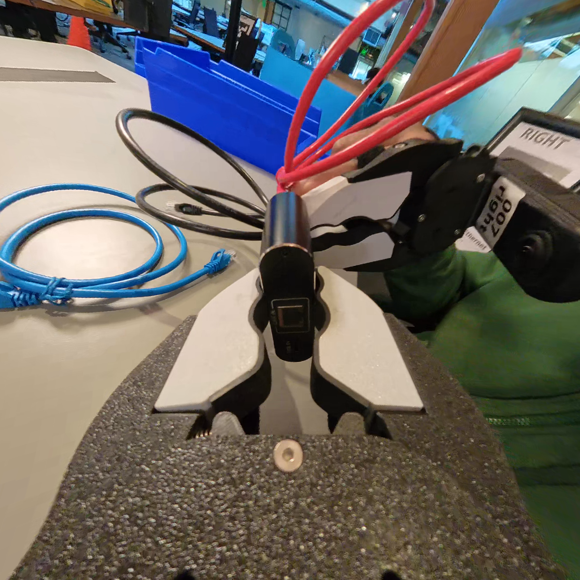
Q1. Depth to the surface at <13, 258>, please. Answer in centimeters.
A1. 17.9

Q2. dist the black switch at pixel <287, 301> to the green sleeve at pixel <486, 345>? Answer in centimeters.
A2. 25.7

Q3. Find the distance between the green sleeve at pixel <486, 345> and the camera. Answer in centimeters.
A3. 25.1

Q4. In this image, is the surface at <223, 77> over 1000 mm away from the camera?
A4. no

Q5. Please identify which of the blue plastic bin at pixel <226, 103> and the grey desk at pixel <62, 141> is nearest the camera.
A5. grey desk

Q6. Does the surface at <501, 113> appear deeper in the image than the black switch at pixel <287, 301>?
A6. yes

